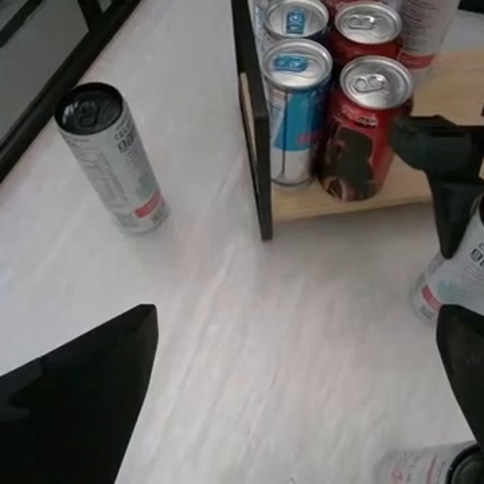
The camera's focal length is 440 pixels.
How far from the camera would you say the canned beverage located at 93,113 is? Roughly is fine. Say it as you would aloud.
thirty-three centimetres
What is the distance between the camera and the white can located at 416,53? Roughly is fine. Say it as you would aloud.
forty-four centimetres
How much is the width of the canned beverage located at 93,113? Roughly is fine. Say it as you would aloud.
five centimetres
Say the depth of the Coke can located at 367,22. Roughly is fine. Say it as you would aloud.
thirty-five centimetres
